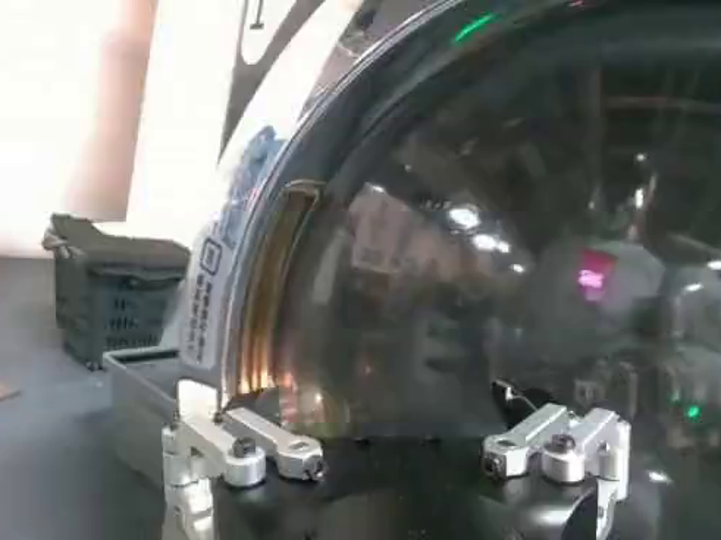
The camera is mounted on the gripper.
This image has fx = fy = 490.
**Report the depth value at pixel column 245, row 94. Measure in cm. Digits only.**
40.4

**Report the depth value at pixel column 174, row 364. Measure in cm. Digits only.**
125.4

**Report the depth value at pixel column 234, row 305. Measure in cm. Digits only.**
33.7

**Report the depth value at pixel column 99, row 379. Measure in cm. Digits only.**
156.3

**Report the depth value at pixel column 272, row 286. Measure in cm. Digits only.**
35.2

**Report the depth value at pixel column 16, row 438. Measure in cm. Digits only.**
114.0

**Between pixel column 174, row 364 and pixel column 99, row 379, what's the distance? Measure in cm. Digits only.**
48.8

